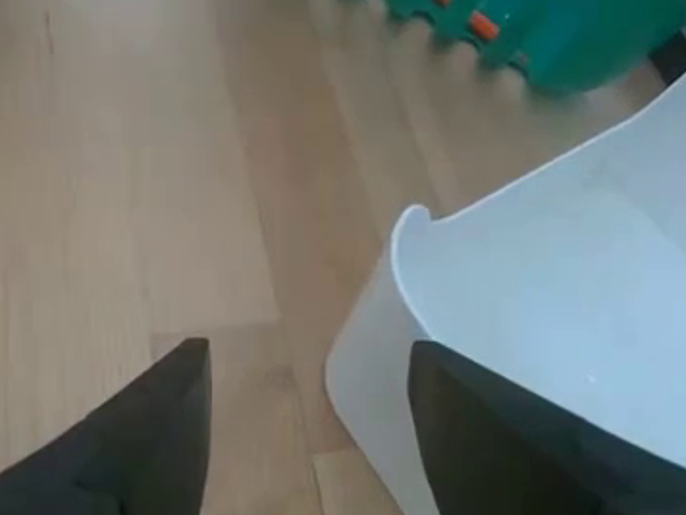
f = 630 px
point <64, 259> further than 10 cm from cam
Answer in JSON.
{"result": true}
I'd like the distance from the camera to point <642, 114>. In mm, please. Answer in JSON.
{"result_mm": 261}
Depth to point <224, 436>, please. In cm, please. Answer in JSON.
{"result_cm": 19.7}
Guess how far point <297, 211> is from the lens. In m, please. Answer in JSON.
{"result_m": 0.251}
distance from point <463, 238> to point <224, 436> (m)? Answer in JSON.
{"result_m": 0.119}
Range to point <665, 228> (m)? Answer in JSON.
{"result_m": 0.301}
